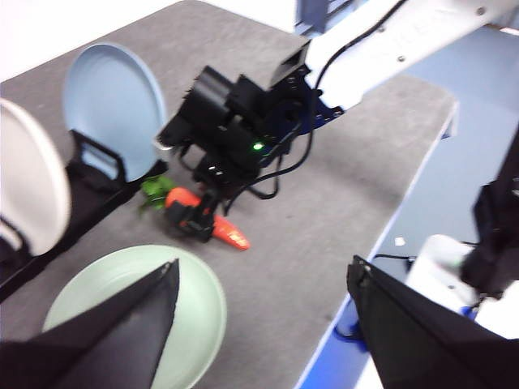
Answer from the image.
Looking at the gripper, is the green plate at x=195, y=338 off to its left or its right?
left
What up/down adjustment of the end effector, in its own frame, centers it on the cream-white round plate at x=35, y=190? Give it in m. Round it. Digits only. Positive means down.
0.09
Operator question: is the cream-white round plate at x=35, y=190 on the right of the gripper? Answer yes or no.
no
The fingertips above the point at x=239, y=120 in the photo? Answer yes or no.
no
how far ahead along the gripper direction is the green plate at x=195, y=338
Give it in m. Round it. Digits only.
0.23
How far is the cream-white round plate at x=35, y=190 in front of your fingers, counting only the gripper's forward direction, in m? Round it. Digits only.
0.33
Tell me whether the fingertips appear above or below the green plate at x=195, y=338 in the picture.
above
